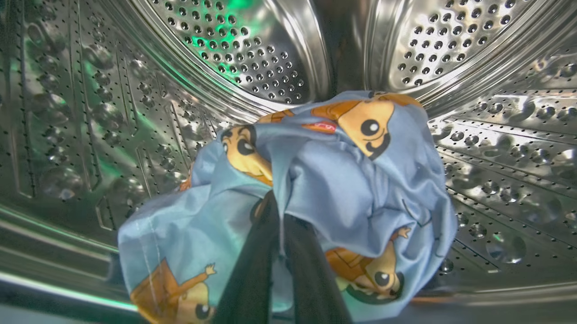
[request] Let me know the depth of the surface at (444,124). Answer in a sentence.
[reply] The surface at (444,124) has a depth from the camera of 27.4 cm.
[request] Which of these two is further from the camera: the surface at (515,12), the surface at (440,106)? Answer in a sentence.
[reply] Of the two, the surface at (515,12) and the surface at (440,106), the farther is the surface at (440,106).
[request] Tell me the distance from the camera to the surface at (409,84). Answer in a sentence.
[reply] The distance from the camera to the surface at (409,84) is 27.0 cm.
[request] What is the distance between the camera and the surface at (464,62)? Answer in a sentence.
[reply] The estimated depth of the surface at (464,62) from the camera is 24.9 cm.
[request] So how far is the surface at (440,106) from the surface at (464,62)? Answer in a sentence.
[reply] The distance separating the surface at (440,106) and the surface at (464,62) is roughly 5.6 cm.
